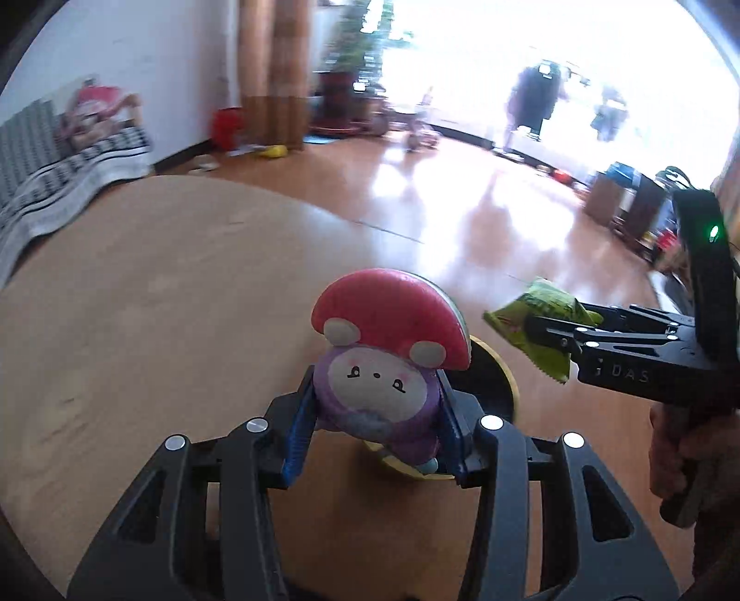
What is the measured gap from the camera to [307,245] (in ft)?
0.836

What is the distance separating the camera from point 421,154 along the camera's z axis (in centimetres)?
197.9

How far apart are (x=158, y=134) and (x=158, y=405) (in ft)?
6.994

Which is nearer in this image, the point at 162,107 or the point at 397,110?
the point at 162,107

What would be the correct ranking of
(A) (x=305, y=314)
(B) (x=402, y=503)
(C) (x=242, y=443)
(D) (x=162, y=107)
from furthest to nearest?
(D) (x=162, y=107) → (B) (x=402, y=503) → (A) (x=305, y=314) → (C) (x=242, y=443)

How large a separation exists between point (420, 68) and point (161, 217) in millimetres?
3043

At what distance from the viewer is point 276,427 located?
75 mm

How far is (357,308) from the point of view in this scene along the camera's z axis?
92 mm

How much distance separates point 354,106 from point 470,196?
1408 mm

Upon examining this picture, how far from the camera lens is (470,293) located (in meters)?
0.901

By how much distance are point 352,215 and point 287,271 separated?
1000mm

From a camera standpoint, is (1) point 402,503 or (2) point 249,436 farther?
(1) point 402,503

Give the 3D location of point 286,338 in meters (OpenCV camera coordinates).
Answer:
(-0.056, 0.025, 0.182)

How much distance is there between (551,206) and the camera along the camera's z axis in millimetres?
1710

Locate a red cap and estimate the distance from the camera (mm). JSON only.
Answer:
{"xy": [389, 308], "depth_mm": 90}

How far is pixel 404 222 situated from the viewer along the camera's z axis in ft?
3.860

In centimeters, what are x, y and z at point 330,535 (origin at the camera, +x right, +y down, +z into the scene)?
(-7.1, 41.7, 37.1)

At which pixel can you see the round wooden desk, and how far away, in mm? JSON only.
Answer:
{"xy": [161, 301], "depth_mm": 187}

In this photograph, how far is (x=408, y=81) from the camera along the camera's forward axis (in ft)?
7.519
